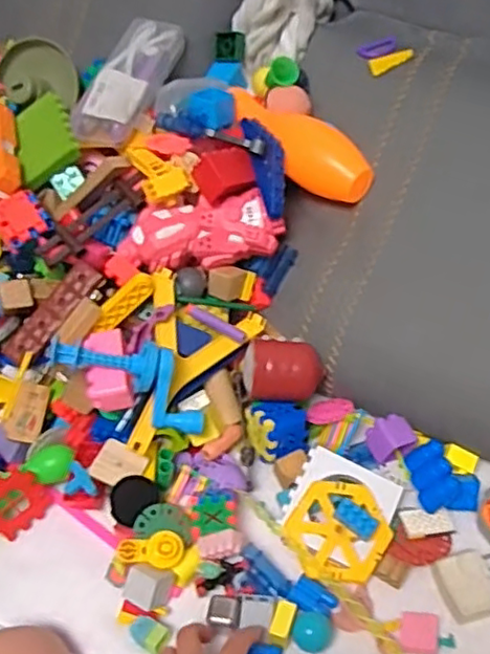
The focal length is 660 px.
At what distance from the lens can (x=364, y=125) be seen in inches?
28.22

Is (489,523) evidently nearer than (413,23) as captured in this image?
Yes

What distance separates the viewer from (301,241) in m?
0.720

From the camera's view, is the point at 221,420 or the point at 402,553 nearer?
the point at 402,553

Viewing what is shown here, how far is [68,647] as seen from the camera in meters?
0.572

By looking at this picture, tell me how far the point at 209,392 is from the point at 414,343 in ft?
0.711

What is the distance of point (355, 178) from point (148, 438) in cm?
32.9

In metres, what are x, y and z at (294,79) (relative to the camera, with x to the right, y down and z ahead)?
(0.057, -0.273, 0.748)

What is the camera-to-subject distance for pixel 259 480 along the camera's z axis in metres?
0.667

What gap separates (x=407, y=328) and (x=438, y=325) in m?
0.030

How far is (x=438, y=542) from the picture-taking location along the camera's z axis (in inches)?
23.65

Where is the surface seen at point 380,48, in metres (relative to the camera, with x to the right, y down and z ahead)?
(0.152, -0.307, 0.744)

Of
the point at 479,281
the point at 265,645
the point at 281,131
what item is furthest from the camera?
the point at 281,131

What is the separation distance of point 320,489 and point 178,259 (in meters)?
0.279

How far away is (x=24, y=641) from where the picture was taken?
21.24 inches

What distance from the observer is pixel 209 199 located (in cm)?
68.3

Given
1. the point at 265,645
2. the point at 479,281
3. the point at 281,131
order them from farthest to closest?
the point at 281,131 > the point at 479,281 > the point at 265,645

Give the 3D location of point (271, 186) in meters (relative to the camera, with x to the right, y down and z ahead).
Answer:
(0.029, -0.142, 0.680)

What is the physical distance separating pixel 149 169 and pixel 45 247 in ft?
0.445

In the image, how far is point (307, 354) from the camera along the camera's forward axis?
2.167ft

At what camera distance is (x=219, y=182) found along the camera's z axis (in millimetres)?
672

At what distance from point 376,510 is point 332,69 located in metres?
0.494

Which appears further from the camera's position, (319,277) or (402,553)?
(319,277)
